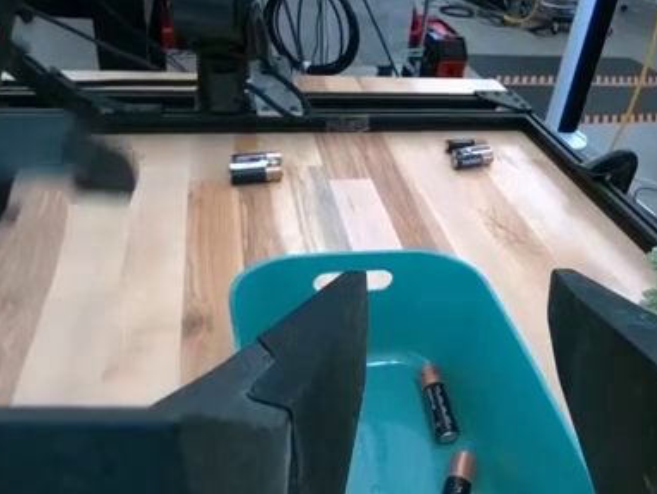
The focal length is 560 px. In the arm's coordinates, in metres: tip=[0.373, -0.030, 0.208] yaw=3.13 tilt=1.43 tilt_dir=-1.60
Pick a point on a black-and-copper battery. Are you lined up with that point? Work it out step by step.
Black-and-copper battery: pixel (250, 172)
Spot straight below the gripper: below the picture
Offset right in the picture ≈ -0.131 m
Offset up in the picture ≈ 0.388 m
Picture right, in the arm's axes = (cos(yaw), sin(yaw)) = (cos(3.13), sin(3.13)) = (-1.000, 0.012)
Picture up, in the arm's axes = (-sin(yaw), cos(yaw)) = (-0.012, -1.000)
Move = offset right × picture right + offset up × picture up = -0.131 × (-1.000, 0.012) + 0.388 × (-0.012, -1.000) = (0.126, -0.390) m
Goal = tip + move = (0.373, -0.030) + (0.126, -0.390) = (0.499, -0.420) m
Length of the move = √(0.126² + (-0.390)²) = 0.410 m
Lined up (within 0.02 m)? 0.410 ≥ 0.02, so no
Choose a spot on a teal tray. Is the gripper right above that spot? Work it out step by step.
Teal tray: pixel (441, 324)
Spot straight below the gripper: below the picture
Offset right in the picture ≈ 0.035 m
Offset up in the picture ≈ 0.183 m
Picture right, in the arm's axes = (cos(yaw), sin(yaw)) = (cos(3.13), sin(3.13)) = (-1.000, 0.012)
Picture up, in the arm's axes = (-sin(yaw), cos(yaw)) = (-0.012, -1.000)
Move = offset right × picture right + offset up × picture up = 0.035 × (-1.000, 0.012) + 0.183 × (-0.012, -1.000) = (-0.037, -0.183) m
Goal = tip + move = (0.373, -0.030) + (-0.037, -0.183) = (0.336, -0.213) m
Length of the move = √((-0.037)² + (-0.183)²) = 0.187 m
Lined up (within 0.02 m)? 0.187 ≥ 0.02, so no
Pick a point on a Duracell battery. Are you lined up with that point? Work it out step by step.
Duracell battery: pixel (437, 403)
Spot straight below the gripper: below the picture
Offset right in the picture ≈ 0.034 m
Offset up in the picture ≈ 0.144 m
Picture right, in the arm's axes = (cos(yaw), sin(yaw)) = (cos(3.13), sin(3.13)) = (-1.000, 0.012)
Picture up, in the arm's axes = (-sin(yaw), cos(yaw)) = (-0.012, -1.000)
Move = offset right × picture right + offset up × picture up = 0.034 × (-1.000, 0.012) + 0.144 × (-0.012, -1.000) = (-0.036, -0.144) m
Goal = tip + move = (0.373, -0.030) + (-0.036, -0.144) = (0.337, -0.174) m
Length of the move = √((-0.036)² + (-0.144)²) = 0.148 m
Lined up (within 0.02 m)? 0.148 ≥ 0.02, so no
